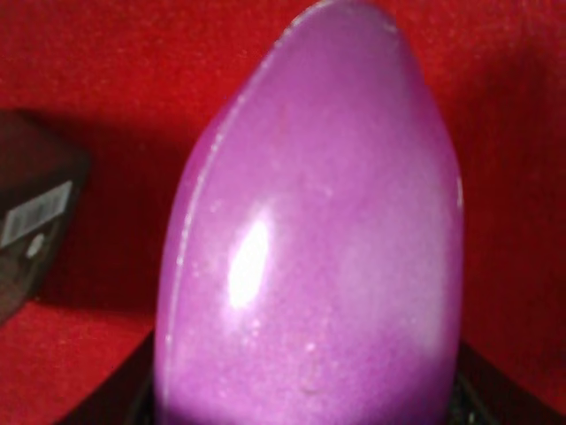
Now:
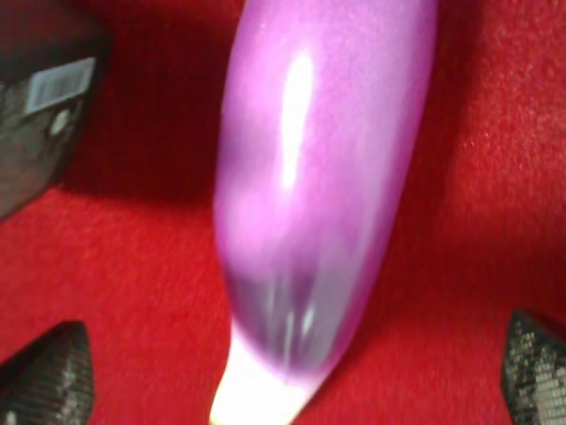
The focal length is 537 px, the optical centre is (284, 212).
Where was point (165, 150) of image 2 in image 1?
[142, 262]
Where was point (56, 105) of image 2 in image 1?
[31, 232]
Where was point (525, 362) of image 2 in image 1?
out of view
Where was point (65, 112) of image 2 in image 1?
[41, 236]
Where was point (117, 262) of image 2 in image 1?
[93, 373]
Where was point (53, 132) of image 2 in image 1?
[29, 255]
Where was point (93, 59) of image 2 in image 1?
[70, 183]
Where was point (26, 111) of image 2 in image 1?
[1, 245]
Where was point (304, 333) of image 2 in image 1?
out of view
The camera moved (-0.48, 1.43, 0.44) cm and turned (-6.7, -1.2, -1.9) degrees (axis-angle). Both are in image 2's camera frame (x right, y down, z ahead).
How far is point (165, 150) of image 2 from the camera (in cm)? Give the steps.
In image 1: (142, 262)
Lens distortion: small
Without the rotation = (142, 262) rotated by (6.7, 1.2, 1.9) degrees = (154, 194)
Disparity in y = 194 − 150 = 44 px
Pixels from centre = 194 − 212 = -18 px
Depth = (focal length × move down − pixels from centre × move ahead) ÷ disparity = (537 × 1.43 − (-18) × 0.44) ÷ 44 = (767.91 − (-7.92)) ÷ 44 = 775.83 ÷ 44 = 17.6 cm
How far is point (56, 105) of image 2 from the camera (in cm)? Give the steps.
In image 1: (31, 232)
Lens distortion: small
Without the rotation = (31, 232) rotated by (6.7, 1.2, 1.9) degrees = (44, 161)
Disparity in y = 161 − 105 = 56 px
Pixels from centre = 161 − 212 = -51 px
Depth = (focal length × move down − pixels from centre × move ahead) ÷ disparity = (537 × 1.43 − (-51) × 0.44) ÷ 56 = (767.91 − (-22.44)) ÷ 56 = 790.35 ÷ 56 = 14.1 cm
